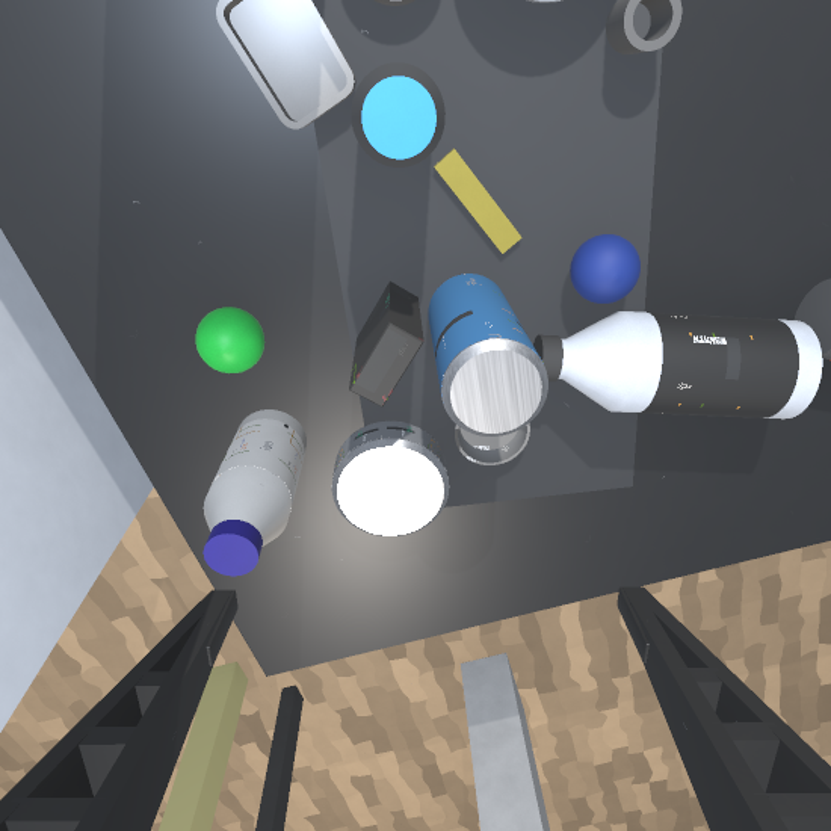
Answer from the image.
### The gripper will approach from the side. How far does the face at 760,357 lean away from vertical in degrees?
57°

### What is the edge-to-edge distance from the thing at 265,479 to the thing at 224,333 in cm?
4.0 cm

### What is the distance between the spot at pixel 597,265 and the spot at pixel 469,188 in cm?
9.1 cm

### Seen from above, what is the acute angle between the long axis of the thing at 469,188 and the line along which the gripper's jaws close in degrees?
50°

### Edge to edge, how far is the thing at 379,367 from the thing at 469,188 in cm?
6.0 cm

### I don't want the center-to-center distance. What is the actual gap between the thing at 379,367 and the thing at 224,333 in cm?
5.9 cm

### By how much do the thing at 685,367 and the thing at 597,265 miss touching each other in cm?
0.7 cm

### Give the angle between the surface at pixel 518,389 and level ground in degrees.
0°

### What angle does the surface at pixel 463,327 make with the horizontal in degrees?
90°

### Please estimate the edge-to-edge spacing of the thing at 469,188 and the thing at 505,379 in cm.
1.8 cm

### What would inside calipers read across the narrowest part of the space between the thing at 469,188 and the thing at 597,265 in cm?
3.4 cm

